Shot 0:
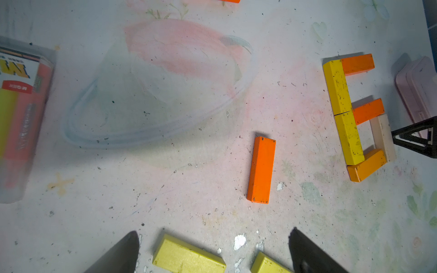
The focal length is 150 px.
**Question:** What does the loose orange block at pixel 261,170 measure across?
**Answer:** 0.032 m

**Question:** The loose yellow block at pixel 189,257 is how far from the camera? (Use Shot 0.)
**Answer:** 0.189 m

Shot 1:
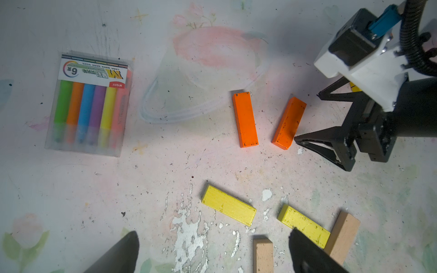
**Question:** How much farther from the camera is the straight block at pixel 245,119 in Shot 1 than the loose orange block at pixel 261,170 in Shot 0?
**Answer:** 0.041 m

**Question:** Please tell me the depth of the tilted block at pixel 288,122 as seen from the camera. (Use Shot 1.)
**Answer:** 0.271 m

